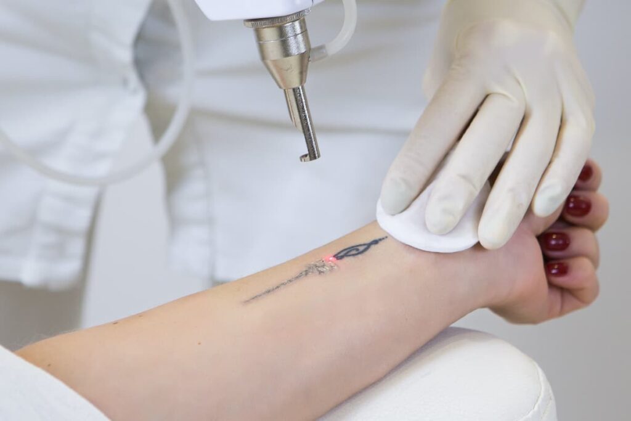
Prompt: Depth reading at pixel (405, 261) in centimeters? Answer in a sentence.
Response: From the viewpoint of this photo, pixel (405, 261) is 56.6 centimeters away.

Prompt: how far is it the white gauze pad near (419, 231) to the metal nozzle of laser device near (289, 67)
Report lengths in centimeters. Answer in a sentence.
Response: The white gauze pad near (419, 231) and the metal nozzle of laser device near (289, 67) are 13.3 centimeters apart.

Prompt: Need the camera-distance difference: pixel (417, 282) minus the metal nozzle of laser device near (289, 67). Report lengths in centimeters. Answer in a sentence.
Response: Taking the metal nozzle of laser device near (289, 67) as the reference, pixel (417, 282) is farther away by 7.7 centimeters.

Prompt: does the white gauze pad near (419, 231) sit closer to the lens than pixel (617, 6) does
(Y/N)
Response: Y

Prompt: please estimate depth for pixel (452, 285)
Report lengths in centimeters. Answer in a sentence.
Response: Seen from the camera, pixel (452, 285) lies at a depth of 56.8 centimeters.

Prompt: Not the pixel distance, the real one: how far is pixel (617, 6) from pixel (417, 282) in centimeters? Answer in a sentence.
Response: The segment joining pixel (617, 6) and pixel (417, 282) has a length of 38.5 centimeters.

